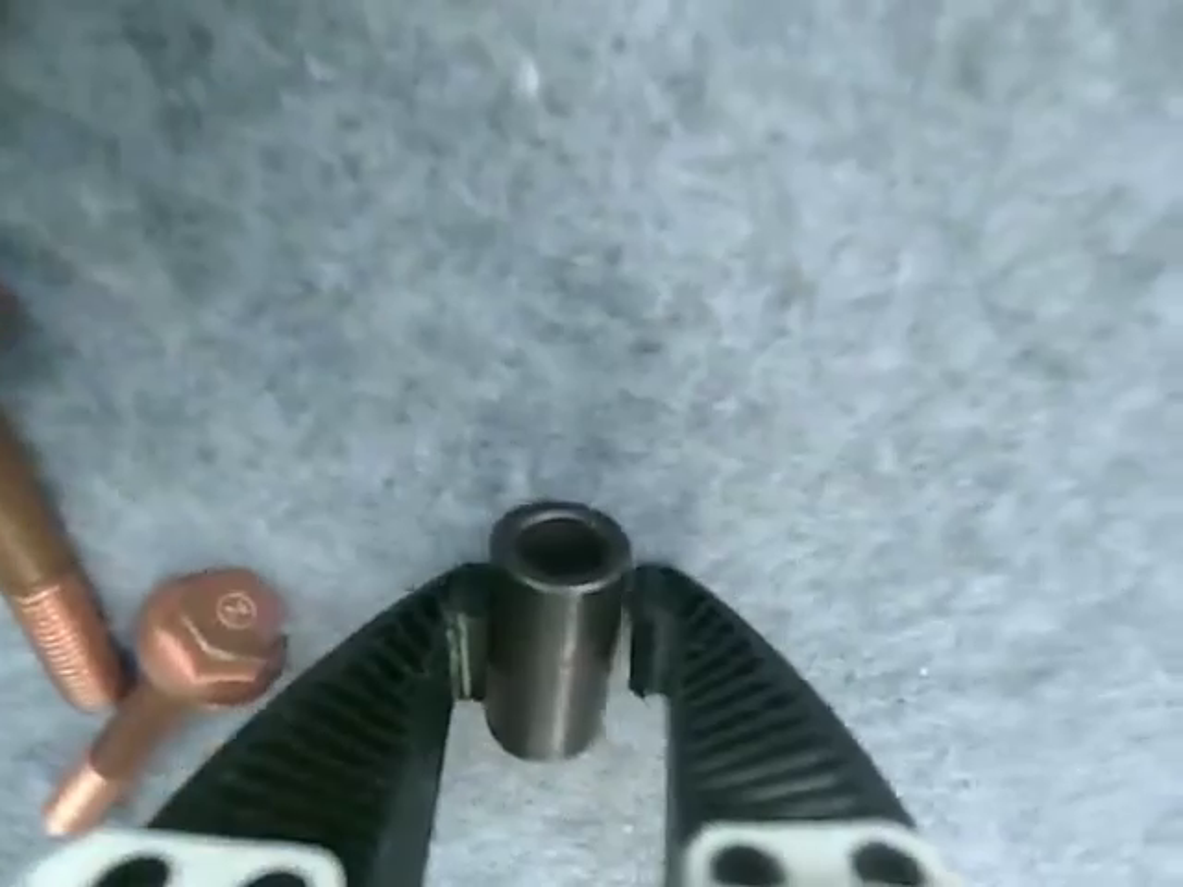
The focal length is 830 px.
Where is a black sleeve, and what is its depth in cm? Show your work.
Location: (551, 631)
Edges: (485, 626), (618, 637)
Span in the image = √((618 - 485)² + (637 - 626)²) = 133 px
Real span ≈ 1.8 cm
Distance = focal length · real span / span in the image = 830 · 1.8 / 133 = 11.2 cm
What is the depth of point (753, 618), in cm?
12.1
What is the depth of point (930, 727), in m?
0.134
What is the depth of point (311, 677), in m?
0.096
